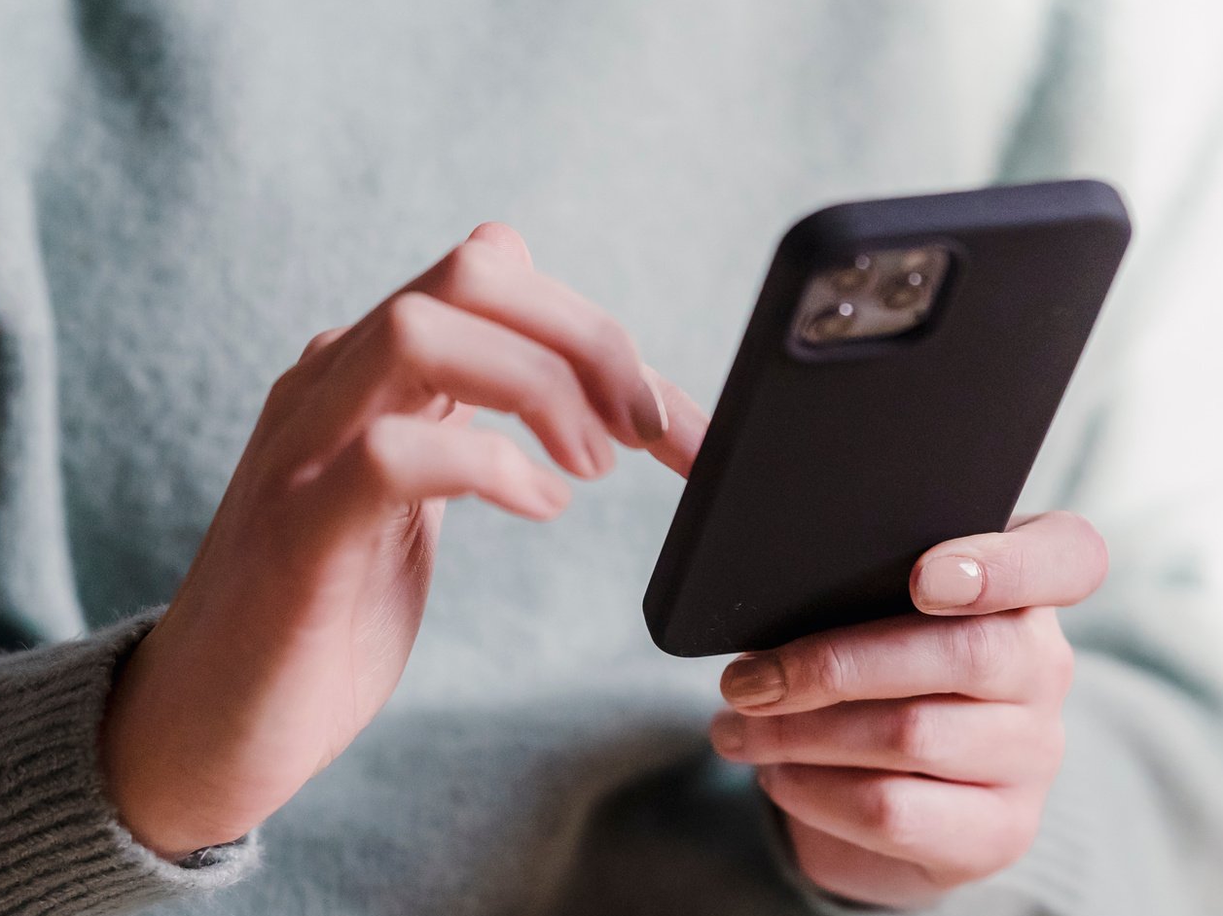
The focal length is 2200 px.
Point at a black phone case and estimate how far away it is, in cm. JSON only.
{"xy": [883, 415], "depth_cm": 48.8}
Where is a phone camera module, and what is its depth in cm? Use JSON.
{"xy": [870, 297], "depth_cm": 45.8}
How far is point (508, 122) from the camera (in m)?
0.693
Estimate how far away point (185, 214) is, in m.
0.656
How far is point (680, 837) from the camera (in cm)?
72.7
